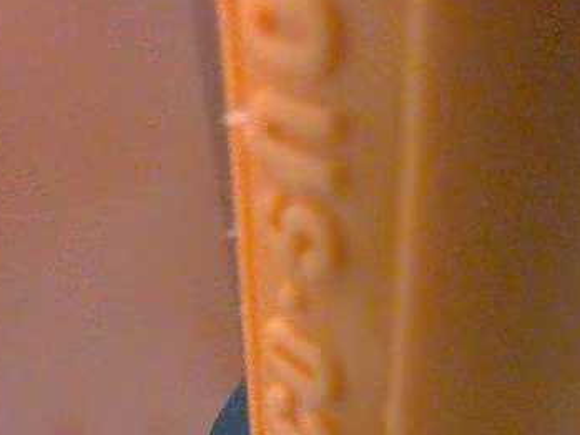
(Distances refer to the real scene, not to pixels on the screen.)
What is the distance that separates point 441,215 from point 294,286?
0.66 inches

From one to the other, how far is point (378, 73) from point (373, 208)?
0.035 feet

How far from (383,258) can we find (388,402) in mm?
13

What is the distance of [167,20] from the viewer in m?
0.573

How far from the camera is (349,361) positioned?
59 millimetres

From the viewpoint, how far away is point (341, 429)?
0.061m

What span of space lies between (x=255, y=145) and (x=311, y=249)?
0.011m

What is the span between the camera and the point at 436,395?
55 mm

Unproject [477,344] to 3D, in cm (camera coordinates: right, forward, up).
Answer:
(1.5, 5.3, -1.0)

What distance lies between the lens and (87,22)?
1.837ft

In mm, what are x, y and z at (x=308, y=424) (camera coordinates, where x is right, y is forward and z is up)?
(2, 64, -20)

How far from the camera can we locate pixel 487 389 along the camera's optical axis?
0.053 meters

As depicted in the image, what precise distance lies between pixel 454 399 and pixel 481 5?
0.101 ft

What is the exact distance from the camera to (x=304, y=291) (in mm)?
61

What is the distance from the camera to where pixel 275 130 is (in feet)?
0.191

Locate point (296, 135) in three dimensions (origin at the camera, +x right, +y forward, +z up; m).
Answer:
(0.001, 0.056, 0.007)

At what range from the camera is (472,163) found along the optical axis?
0.048 m
